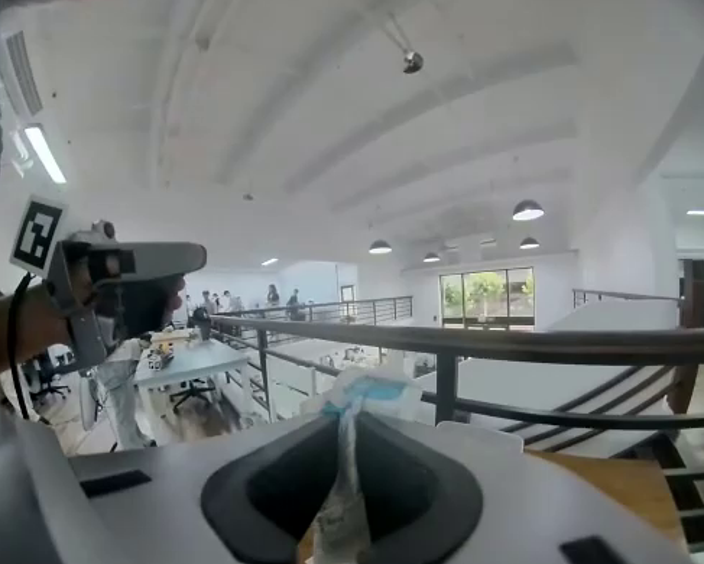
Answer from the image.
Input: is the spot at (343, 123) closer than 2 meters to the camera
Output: No.
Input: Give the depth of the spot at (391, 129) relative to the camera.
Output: Around 3.21 meters.
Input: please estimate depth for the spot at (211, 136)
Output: Around 2.83 meters.
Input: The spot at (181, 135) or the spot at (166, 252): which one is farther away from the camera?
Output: The spot at (181, 135).
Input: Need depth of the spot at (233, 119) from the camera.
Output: Around 2.63 meters.
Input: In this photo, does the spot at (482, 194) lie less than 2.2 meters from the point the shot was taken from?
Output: No.
